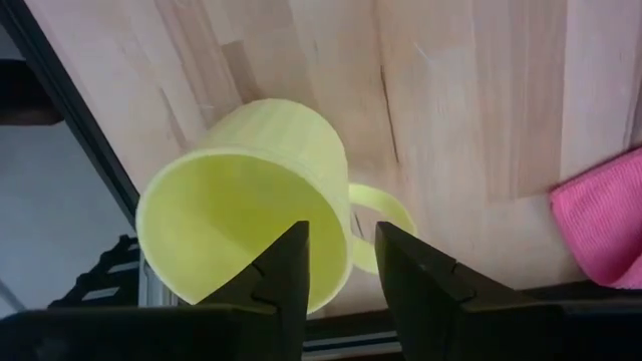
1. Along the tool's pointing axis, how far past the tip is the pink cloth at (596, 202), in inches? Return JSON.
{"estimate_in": 3.5}
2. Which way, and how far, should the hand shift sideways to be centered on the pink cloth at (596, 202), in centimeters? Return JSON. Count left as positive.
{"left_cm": -16.2}
